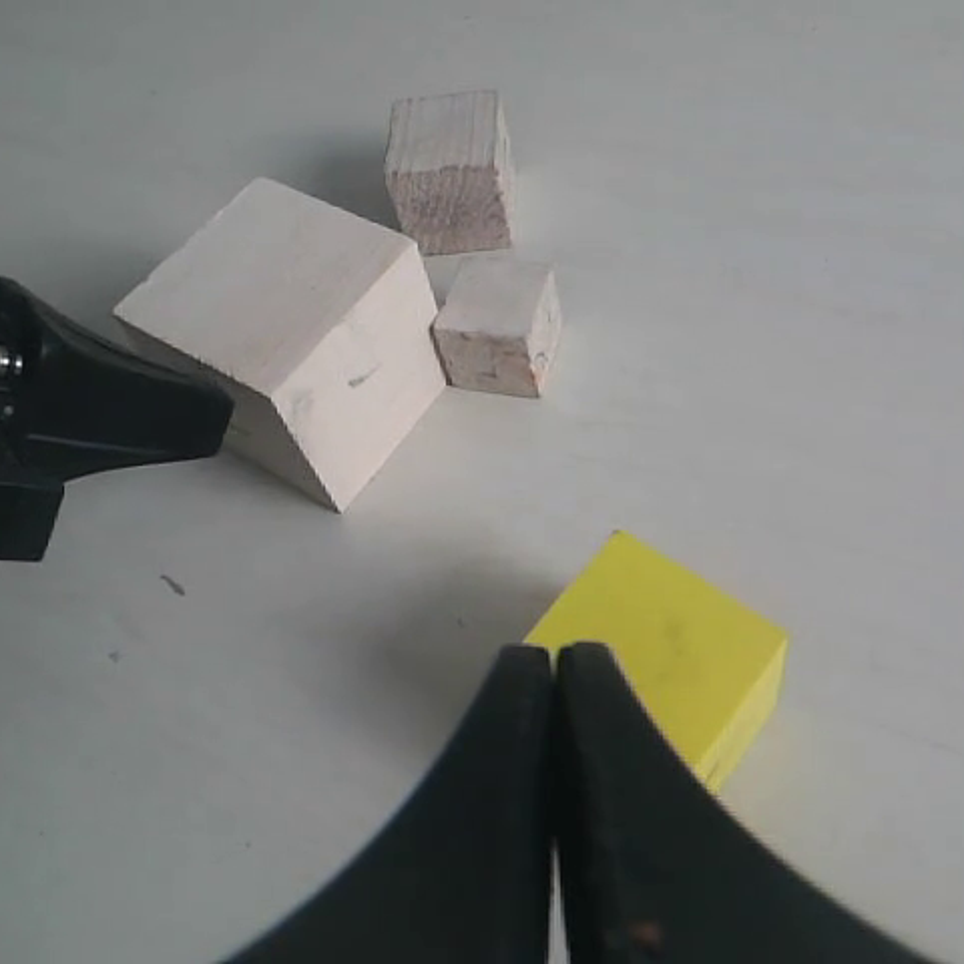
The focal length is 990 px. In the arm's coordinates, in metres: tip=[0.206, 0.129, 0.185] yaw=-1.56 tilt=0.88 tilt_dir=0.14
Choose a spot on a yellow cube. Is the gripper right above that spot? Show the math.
Yellow cube: at (701, 661)
Where the gripper would land: (636, 892)
Offset right in the image ≈ 0.024 m
Offset up in the image ≈ 0.053 m
Image right, in the arm's axes = (cos(yaw), sin(yaw)) = (cos(-1.56), sin(-1.56)) = (0.011, -1.000)
Image up, in the arm's axes = (-sin(yaw), cos(yaw)) = (1.000, 0.011)
Move = offset right × image right + offset up × image up = 0.024 × (0.011, -1.000) + 0.053 × (1.000, 0.011) = (0.053, -0.023) m
Goal = tip + move = (0.206, 0.129) + (0.053, -0.023) = (0.259, 0.106) m
Distance to move = √(0.053² + (-0.023)²) = 0.058 m
Lined up (within 0.02 m)? 0.058 ≥ 0.02, so no
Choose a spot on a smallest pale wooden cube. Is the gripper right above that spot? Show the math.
Smallest pale wooden cube: at (497, 332)
Where the gripper would land: (636, 892)
Offset right in the image ≈ -0.044 m
Offset up in the image ≈ 0.193 m
Image right, in the arm's axes = (cos(yaw), sin(yaw)) = (cos(-1.56), sin(-1.56)) = (0.011, -1.000)
Image up, in the arm's axes = (-sin(yaw), cos(yaw)) = (1.000, 0.011)
Move = offset right × image right + offset up × image up = -0.044 × (0.011, -1.000) + 0.193 × (1.000, 0.011) = (0.193, 0.046) m
Goal = tip + move = (0.206, 0.129) + (0.193, 0.046) = (0.399, 0.175) m
Distance to move = √(0.193² + 0.046²) = 0.198 m
Lined up (within 0.02 m)? 0.198 ≥ 0.02, so no
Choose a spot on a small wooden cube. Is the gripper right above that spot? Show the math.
Small wooden cube: at (448, 165)
Where the gripper would land: (636, 892)
Offset right in the image ≈ -0.065 m
Offset up in the image ≈ 0.278 m
Image right, in the arm's axes = (cos(yaw), sin(yaw)) = (cos(-1.56), sin(-1.56)) = (0.011, -1.000)
Image up, in the arm's axes = (-sin(yaw), cos(yaw)) = (1.000, 0.011)
Move = offset right × image right + offset up × image up = -0.065 × (0.011, -1.000) + 0.278 × (1.000, 0.011) = (0.277, 0.068) m
Goal = tip + move = (0.206, 0.129) + (0.277, 0.068) = (0.483, 0.197) m
Distance to move = √(0.277² + 0.068²) = 0.285 m
Lined up (within 0.02 m)? 0.285 ≥ 0.02, so no
